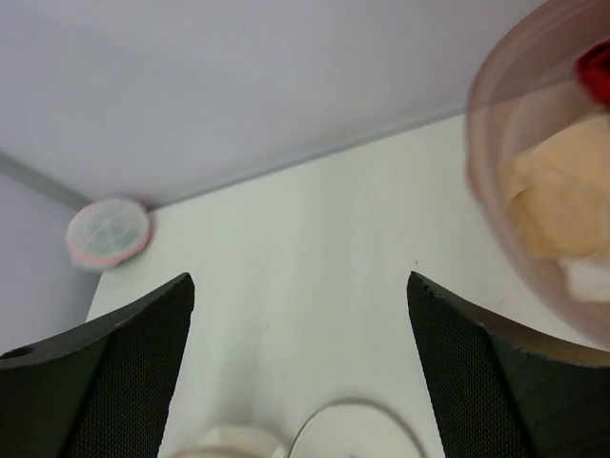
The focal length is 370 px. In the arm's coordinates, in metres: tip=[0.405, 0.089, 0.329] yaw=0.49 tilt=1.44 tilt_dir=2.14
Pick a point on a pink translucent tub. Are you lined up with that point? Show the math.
Pink translucent tub: at (482, 135)
Where the gripper would land if it went straight down: (458, 387)
Gap right in the image ≈ 0.094 m
Gap up in the image ≈ 0.240 m
Image right, in the arm's axes = (cos(yaw), sin(yaw)) = (cos(0.49), sin(0.49)) = (0.882, 0.471)
Image up, in the arm's axes = (-sin(yaw), cos(yaw)) = (-0.471, 0.882)
Move = gap right × image right + gap up × image up = 0.094 × (0.882, 0.471) + 0.240 × (-0.471, 0.882) = (-0.030, 0.256) m
Goal = tip + move = (0.405, 0.089) + (-0.030, 0.256) = (0.375, 0.345) m
Distance to move = √((-0.030)² + 0.256²) = 0.258 m
Lined up (within 0.02 m)? 0.258 ≥ 0.02, so no
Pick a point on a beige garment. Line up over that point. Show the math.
Beige garment: at (559, 199)
Where the gripper would land if it went straight down: (458, 387)
Gap right in the image ≈ 0.139 m
Gap up in the image ≈ 0.149 m
Image right, in the arm's axes = (cos(yaw), sin(yaw)) = (cos(0.49), sin(0.49)) = (0.882, 0.471)
Image up, in the arm's axes = (-sin(yaw), cos(yaw)) = (-0.471, 0.882)
Move = gap right × image right + gap up × image up = 0.139 × (0.882, 0.471) + 0.149 × (-0.471, 0.882) = (0.052, 0.197) m
Goal = tip + move = (0.405, 0.089) + (0.052, 0.197) = (0.457, 0.286) m
Distance to move = √(0.052² + 0.197²) = 0.204 m
Lined up already (within 0.02 m)? 0.204 ≥ 0.02, so no
